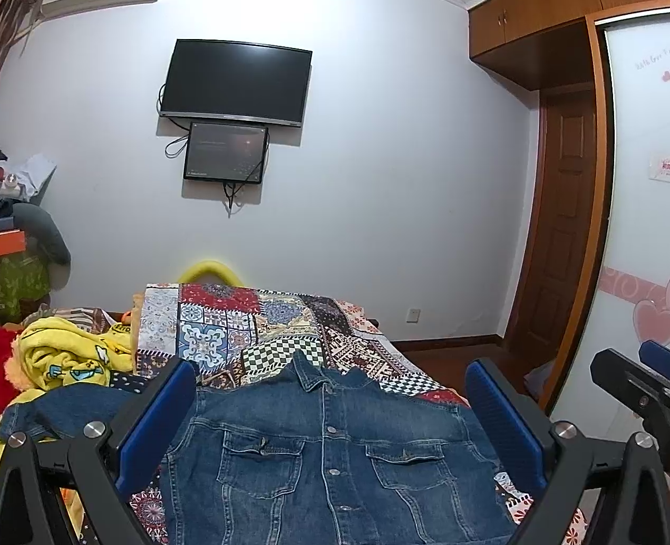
Question: Camera-to-spot at (x=68, y=291) range (meters)? Just the number.
Answer: 1.35

Question: What is the distance between the camera and the spot at (x=498, y=159) (meters)? Just the number.
Answer: 1.97

Question: What is the distance between the camera and the spot at (x=278, y=200) (meters)? Just the number.
Answer: 1.62

